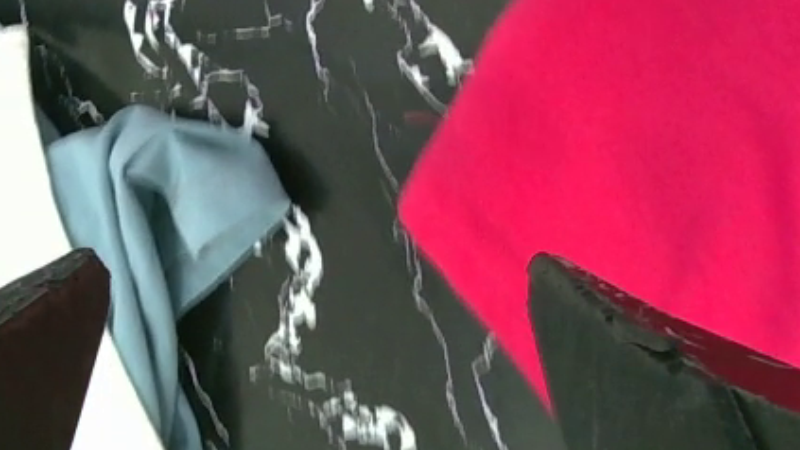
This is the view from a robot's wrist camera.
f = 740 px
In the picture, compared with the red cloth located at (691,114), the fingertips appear lower.
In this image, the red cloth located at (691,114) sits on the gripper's right.
